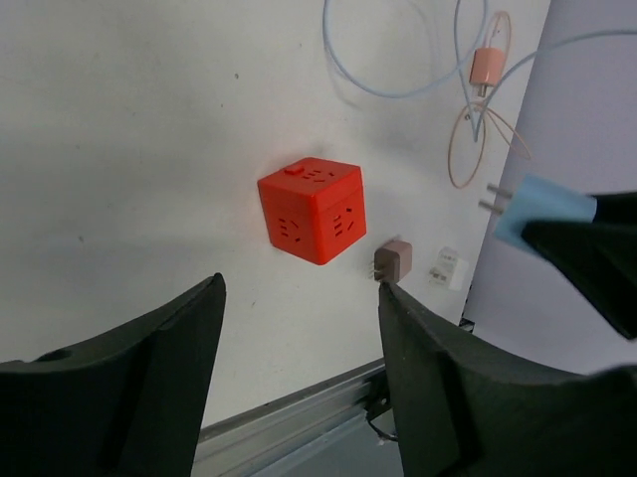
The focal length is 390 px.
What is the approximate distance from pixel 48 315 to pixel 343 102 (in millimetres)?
274

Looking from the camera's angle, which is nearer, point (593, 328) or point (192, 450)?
point (192, 450)

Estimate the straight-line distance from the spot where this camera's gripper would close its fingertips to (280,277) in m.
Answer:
0.201

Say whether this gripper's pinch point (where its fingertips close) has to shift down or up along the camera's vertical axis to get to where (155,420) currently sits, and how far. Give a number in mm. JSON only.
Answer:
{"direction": "down", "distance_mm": 23}

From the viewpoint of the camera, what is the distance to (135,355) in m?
0.077

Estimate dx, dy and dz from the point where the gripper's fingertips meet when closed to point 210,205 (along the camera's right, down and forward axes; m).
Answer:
(-0.069, -0.043, 0.125)

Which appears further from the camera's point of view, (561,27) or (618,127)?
(561,27)

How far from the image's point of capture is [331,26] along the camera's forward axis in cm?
31.2

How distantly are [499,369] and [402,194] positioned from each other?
41.5cm

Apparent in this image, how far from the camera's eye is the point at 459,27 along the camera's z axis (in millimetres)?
461

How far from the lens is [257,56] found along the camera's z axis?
269 millimetres

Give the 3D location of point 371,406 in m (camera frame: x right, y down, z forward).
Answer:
(0.077, 0.232, 0.543)

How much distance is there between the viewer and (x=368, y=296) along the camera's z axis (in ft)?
1.548

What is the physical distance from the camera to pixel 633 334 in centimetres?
20.9

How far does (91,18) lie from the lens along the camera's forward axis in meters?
0.193

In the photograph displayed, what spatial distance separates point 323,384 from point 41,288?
323mm

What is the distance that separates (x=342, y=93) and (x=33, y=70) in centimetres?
23.1

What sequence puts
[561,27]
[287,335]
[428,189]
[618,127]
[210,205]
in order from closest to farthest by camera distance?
[210,205], [287,335], [428,189], [618,127], [561,27]

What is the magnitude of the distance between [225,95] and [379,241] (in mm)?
258

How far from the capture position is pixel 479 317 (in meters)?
0.819

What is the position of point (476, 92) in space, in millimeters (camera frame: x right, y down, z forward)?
(223, -207, 541)

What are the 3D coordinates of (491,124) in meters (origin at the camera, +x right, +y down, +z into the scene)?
(0.276, -0.184, 0.612)

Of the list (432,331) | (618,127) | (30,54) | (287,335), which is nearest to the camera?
(432,331)

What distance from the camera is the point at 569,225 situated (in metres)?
0.212

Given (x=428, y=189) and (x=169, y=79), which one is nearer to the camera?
(x=169, y=79)

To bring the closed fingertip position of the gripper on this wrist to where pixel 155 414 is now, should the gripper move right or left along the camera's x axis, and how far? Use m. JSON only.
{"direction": "left", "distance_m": 0.030}

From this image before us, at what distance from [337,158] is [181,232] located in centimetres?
16.5
